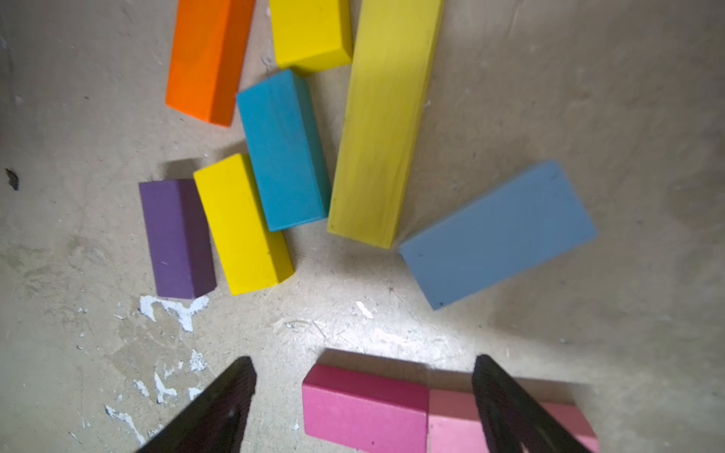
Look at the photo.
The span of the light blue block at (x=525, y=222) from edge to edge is 2.9 cm.
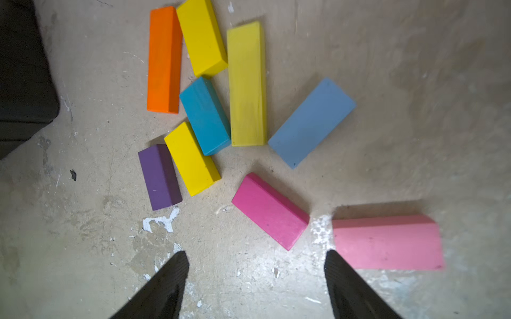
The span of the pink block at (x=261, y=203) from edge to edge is 3.1 cm.
